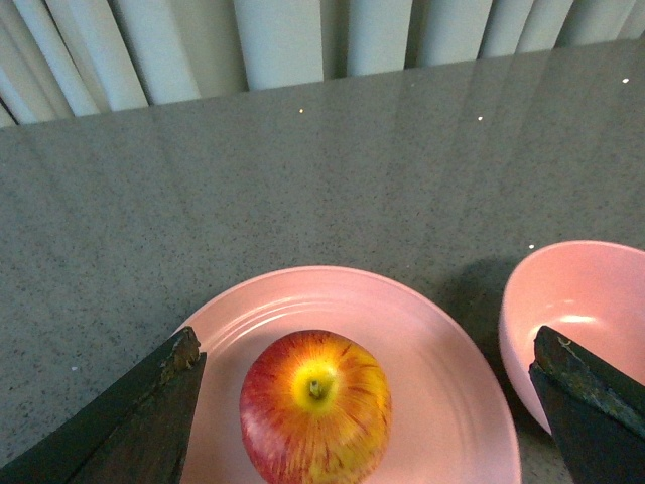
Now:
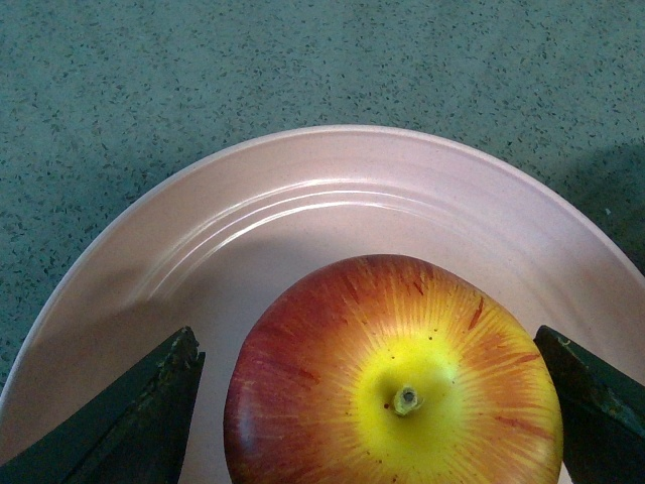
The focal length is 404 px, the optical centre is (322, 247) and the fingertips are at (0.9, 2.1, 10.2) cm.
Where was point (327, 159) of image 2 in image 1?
[294, 286]
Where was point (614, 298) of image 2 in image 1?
[458, 353]
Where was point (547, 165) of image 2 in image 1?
[433, 277]
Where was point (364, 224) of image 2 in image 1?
[317, 320]
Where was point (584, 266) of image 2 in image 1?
[441, 335]
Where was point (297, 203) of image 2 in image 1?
[279, 311]
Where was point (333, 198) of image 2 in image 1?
[299, 307]
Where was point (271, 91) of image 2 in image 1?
[263, 246]
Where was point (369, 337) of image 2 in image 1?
[299, 361]
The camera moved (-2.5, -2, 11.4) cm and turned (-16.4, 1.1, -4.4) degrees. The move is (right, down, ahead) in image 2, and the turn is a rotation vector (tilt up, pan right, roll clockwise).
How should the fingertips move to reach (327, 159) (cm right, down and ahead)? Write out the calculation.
Same point in image 1: (294, 286)
Lens distortion: small
Without the rotation = (294, 286) rotated by (16.4, -1.1, 4.4) degrees = (287, 167)
Parallax in x = 287 - 327 = -40 px
Pixels from centre = 287 - 322 = -35 px
Depth = (focal length · move right - pixels from centre · move ahead) / parallax = (404 · (-2.5) - (-35) · 11.4) / (-40) = (-1010 - (-399)) / (-40) = -611 / (-40) = 15.3 cm
Right of the camera = (x - centre x) · depth / focal length = (327 - 322) · 15.3 / 404 = 0.2 cm
Down from the camera = (y - centre y) · depth / focal length = (159 - 247) · 15.3 / 404 = -3.3 cm
From the fingertips = (right, down, depth) - fingertips = (0.2, -3.3, 15.3) - (0.9, 2.1, 10.2) = (-0.7, -5.4, 5.1) cm
Between the fingers? no
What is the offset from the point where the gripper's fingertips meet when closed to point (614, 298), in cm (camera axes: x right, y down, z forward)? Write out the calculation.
Same point in image 1: (458, 353)
Lens distortion: small
Without the rotation = (458, 353) rotated by (16.4, -1.1, 4.4) degrees = (441, 244)
Parallax in x = 441 - 614 = -173 px
Pixels from centre = 441 - 322 = 119 px
Depth = (focal length · move right - pixels from centre · move ahead) / parallax = (404 · (-2.5) - 119 · 11.4) / (-173) = (-1010 - 1356.6) / (-173) = -2366.6 / (-173) = 13.7 cm
Right of the camera = (x - centre x) · depth / focal length = (614 - 322) · 13.7 / 404 = 9.9 cm
Down from the camera = (y - centre y) · depth / focal length = (298 - 247) · 13.7 / 404 = 1.7 cm
From the fingertips = (right, down, depth) - fingertips = (9.9, 1.7, 13.7) - (0.9, 2.1, 10.2) = (9.0, -0.4, 3.5) cm
Between the fingers? no
